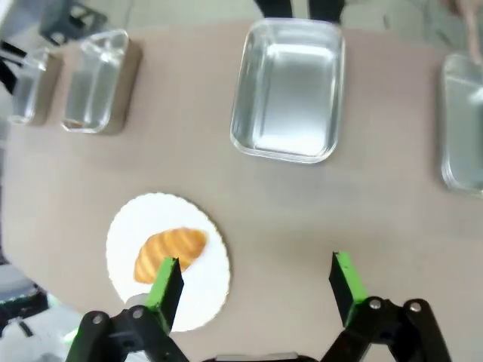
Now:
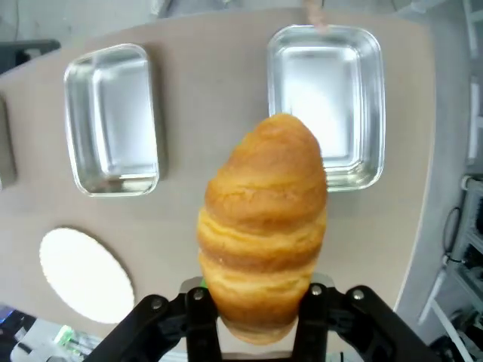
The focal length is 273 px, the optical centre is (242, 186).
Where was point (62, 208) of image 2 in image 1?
[172, 172]
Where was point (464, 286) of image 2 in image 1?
out of view
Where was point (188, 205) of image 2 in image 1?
[338, 197]
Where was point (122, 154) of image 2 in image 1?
[279, 128]
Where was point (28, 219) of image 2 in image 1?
[114, 178]
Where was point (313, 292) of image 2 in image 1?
on the gripper
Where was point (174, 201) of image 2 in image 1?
[324, 190]
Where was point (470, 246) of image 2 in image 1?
out of view
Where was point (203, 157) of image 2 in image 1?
[367, 149]
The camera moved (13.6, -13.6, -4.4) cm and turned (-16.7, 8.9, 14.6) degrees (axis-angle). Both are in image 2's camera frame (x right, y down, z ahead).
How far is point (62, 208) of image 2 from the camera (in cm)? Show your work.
In image 1: (172, 172)
Lens distortion: too large to triangulate
Depth by eye ≈ 40.8 cm
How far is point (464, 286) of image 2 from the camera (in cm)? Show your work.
In image 1: out of view, so can't triangulate
Depth by eye ≈ 109.5 cm
